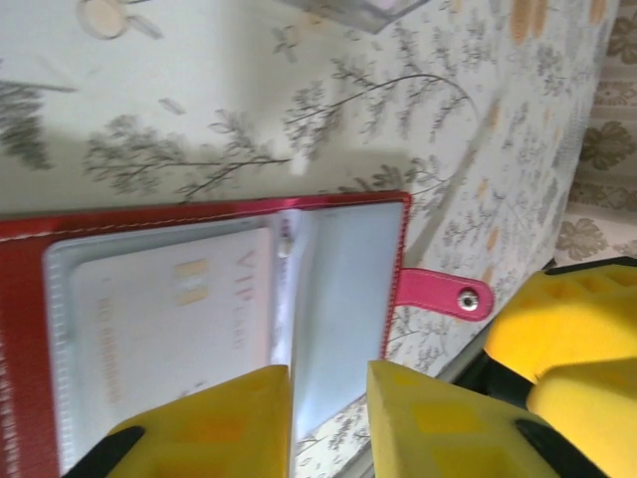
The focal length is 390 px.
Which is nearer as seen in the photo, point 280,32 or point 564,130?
point 280,32

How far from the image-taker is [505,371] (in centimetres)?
37.0

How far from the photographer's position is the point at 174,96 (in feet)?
0.304

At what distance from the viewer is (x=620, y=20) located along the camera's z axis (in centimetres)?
50.5

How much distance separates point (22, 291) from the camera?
0.075m

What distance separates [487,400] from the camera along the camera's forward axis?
70 millimetres

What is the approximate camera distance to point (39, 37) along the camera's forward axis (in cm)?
7.1

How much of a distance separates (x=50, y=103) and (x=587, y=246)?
690 millimetres

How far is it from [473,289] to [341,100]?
11.5 centimetres

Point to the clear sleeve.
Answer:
[338,299]

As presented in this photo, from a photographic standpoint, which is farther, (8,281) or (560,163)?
(560,163)

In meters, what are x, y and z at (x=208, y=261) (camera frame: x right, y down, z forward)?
(-0.030, 0.006, 0.103)

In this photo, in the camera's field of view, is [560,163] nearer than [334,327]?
No

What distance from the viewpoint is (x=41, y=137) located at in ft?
0.246

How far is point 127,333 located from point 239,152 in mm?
55

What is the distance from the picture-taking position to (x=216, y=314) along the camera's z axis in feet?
0.357

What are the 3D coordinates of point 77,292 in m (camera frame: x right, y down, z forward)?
(-0.051, 0.011, 0.081)

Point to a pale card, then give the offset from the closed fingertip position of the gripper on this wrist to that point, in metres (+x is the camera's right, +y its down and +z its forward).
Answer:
(160,319), offset (-0.042, -0.015, 0.002)

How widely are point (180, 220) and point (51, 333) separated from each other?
0.037m
